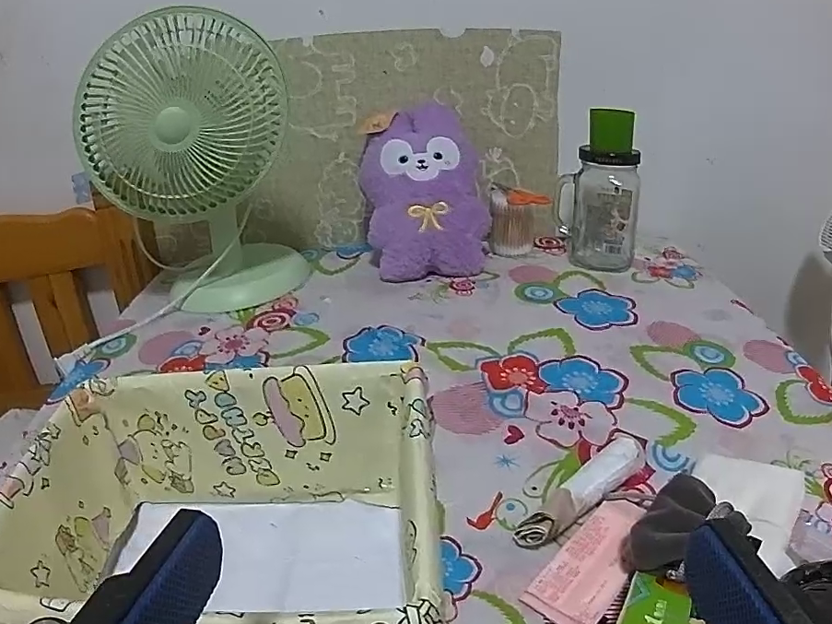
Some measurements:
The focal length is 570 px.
How wide should I open the fingers to get around the purple plush toy at pixel (431,222) in cm?
=> 12.5cm.
Is the purple plush toy at pixel (431,222) farther from the camera than the green desk fan at pixel (180,98), or is it the other way around?
=> The purple plush toy.
